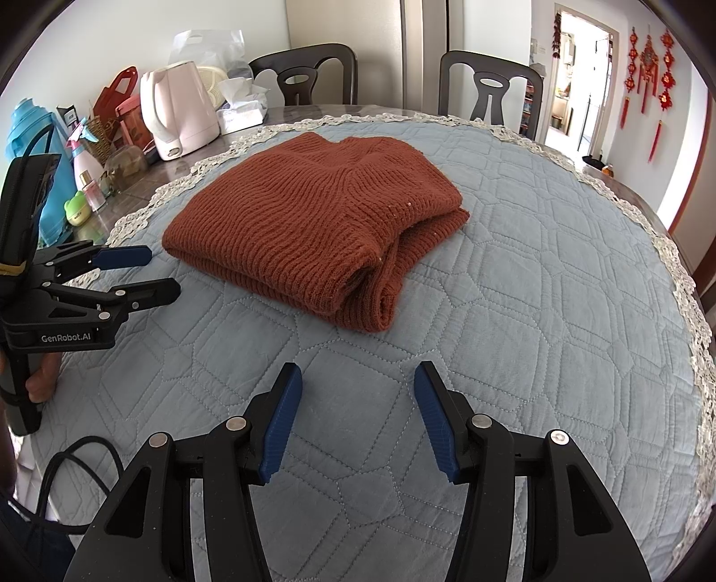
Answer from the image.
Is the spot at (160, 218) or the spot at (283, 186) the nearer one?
spot at (283, 186)
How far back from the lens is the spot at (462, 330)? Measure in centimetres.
13.7
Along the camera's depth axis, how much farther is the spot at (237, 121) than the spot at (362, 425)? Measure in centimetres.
34.1
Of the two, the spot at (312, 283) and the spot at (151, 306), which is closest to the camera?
spot at (312, 283)
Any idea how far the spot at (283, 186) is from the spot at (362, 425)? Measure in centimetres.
14.7
